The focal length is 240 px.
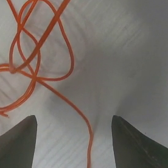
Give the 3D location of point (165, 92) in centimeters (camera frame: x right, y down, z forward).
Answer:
(4.7, 0.5, 14.0)

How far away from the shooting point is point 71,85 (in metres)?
0.154

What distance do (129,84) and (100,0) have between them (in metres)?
0.052

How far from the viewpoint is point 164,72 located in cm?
13.8

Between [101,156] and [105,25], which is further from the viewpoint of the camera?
[101,156]

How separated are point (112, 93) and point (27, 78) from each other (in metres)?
0.059

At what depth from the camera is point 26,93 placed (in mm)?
164

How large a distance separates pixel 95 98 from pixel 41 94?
3.8cm

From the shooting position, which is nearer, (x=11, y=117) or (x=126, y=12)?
(x=126, y=12)

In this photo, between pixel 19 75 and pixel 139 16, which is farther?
pixel 19 75

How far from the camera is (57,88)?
15.7 centimetres

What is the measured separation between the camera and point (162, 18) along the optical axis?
0.132 m

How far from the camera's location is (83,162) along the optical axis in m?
0.166

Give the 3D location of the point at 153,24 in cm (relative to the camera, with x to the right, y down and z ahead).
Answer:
(3.8, -3.2, 13.4)

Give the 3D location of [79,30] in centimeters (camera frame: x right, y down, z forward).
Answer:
(-0.3, -3.2, 14.5)

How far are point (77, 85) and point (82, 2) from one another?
1.96 inches

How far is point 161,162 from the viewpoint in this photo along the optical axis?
81mm

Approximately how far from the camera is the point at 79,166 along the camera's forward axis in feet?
0.548

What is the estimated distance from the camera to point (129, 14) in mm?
136

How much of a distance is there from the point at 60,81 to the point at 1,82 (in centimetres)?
4.4
